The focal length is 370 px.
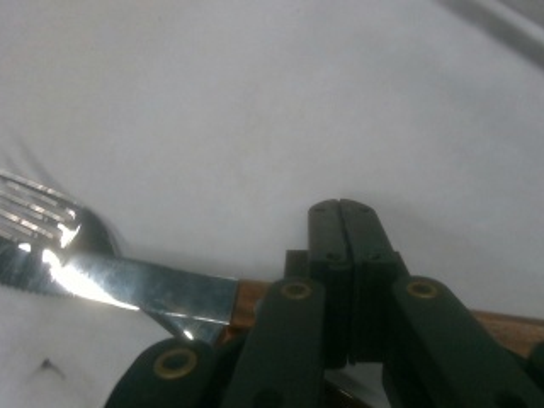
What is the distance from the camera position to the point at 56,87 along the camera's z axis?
0.146 metres

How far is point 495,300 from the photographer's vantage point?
3.98 inches

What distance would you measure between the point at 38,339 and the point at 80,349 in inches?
0.62

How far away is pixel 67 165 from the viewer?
0.139 meters

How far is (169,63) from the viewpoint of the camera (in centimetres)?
13.8

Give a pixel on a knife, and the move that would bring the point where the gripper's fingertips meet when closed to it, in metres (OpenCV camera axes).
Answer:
(106,283), offset (-0.069, 0.017, 0.005)

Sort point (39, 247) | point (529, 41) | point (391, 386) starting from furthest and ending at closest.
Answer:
point (39, 247), point (529, 41), point (391, 386)

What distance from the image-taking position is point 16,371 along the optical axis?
12.9cm

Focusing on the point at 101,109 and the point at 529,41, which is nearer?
the point at 529,41

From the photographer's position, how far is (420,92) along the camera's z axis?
116mm

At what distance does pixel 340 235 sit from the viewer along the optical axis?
0.271 ft

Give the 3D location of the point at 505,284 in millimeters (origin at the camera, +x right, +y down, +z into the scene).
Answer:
(68, 24, 101)

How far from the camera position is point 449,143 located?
0.112m

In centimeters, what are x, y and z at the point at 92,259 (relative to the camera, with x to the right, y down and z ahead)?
(-5.8, 1.8, 12.5)

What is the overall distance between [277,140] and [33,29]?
11.1cm

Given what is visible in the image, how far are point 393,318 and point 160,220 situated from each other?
87 mm

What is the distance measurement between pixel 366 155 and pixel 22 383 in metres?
0.134
